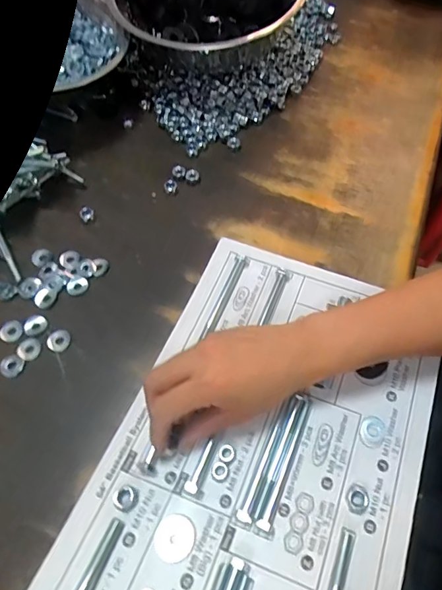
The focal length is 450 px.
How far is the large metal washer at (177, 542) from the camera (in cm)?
33.0
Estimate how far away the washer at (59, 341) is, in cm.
41.4
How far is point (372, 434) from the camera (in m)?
0.37
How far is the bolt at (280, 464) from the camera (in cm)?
35.8
